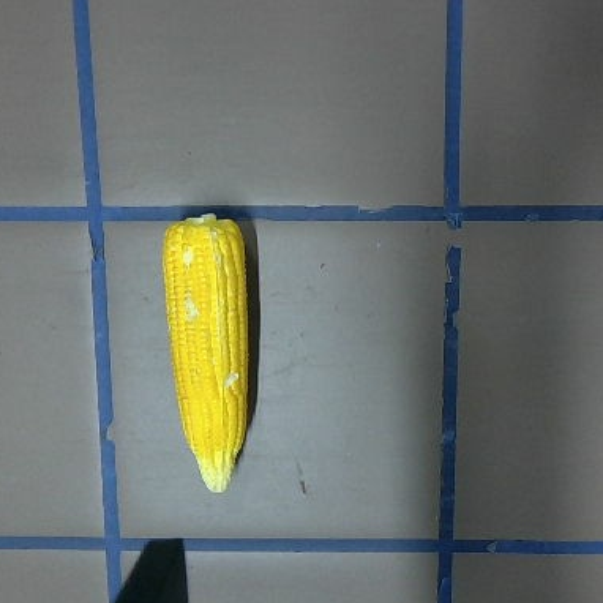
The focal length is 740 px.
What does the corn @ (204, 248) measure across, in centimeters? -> 4.0 cm.
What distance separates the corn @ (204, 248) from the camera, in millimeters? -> 389 mm.
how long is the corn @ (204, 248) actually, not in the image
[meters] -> 0.160 m.
